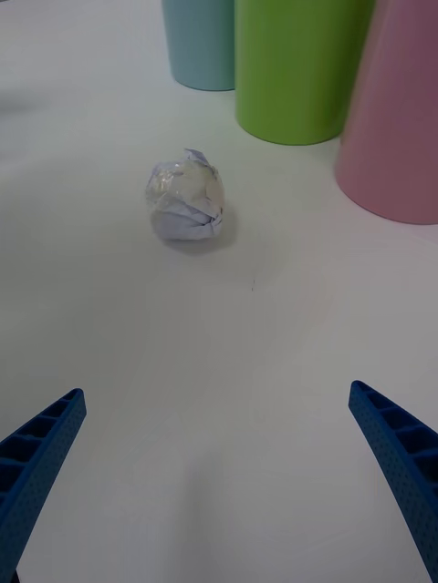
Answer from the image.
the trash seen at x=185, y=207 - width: 2.7 inches
